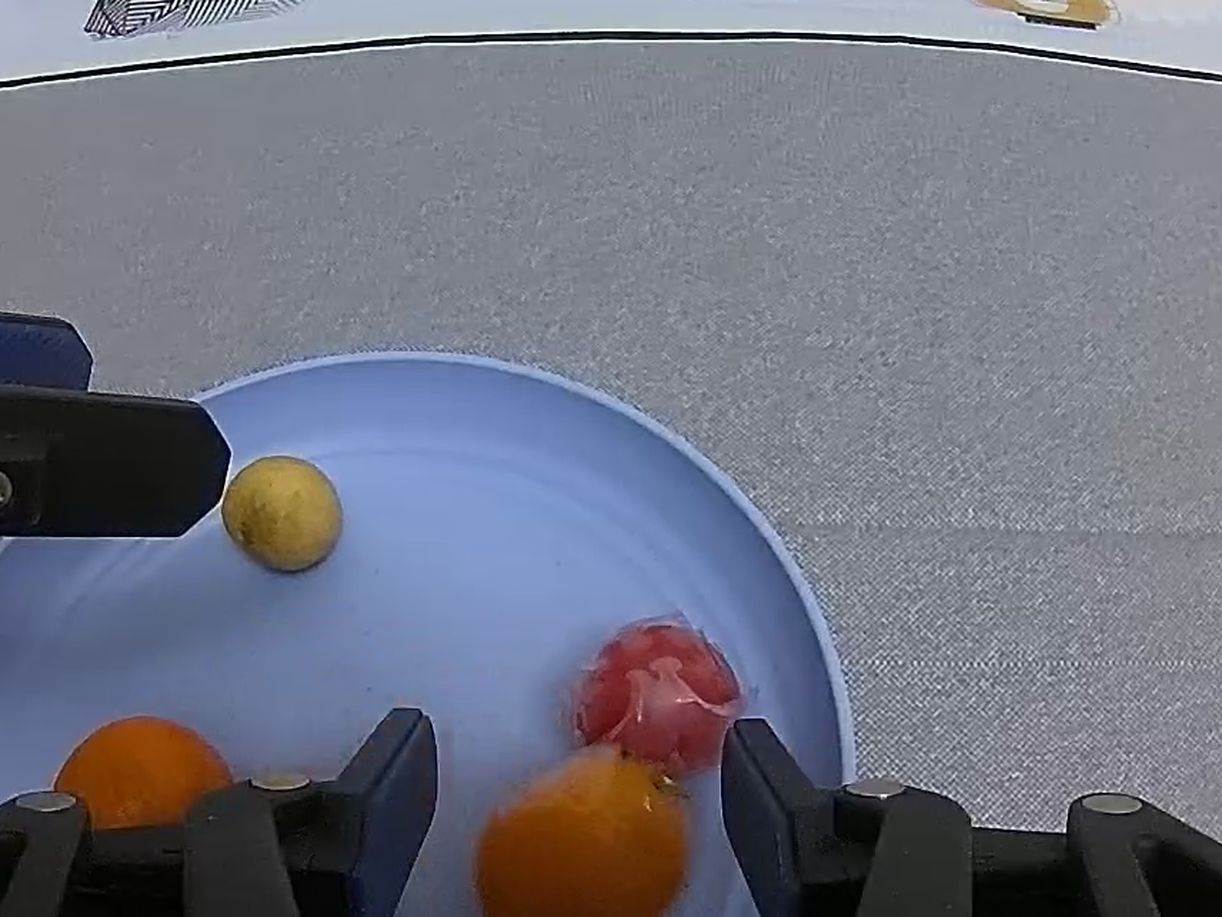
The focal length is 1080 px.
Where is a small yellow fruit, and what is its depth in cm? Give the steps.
Pixel: (284, 514)
Opposite edges: (244, 552), (323, 473)
Size in pixels = sqrt((323 - 244)**2 + (552 - 473)**2) = 112 px
Actual size ~ 2.6 cm
Distance from the camera = focal length * actual size / size in pixels = 1080 * 2.6 / 112 = 25.1 cm
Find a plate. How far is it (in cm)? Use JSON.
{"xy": [521, 514], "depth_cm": 24.5}
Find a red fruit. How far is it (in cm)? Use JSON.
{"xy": [657, 694], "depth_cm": 19.8}
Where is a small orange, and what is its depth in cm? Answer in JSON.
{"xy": [577, 869], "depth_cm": 17.1}
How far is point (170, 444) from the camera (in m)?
0.142
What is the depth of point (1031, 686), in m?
0.219
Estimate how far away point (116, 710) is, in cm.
22.7
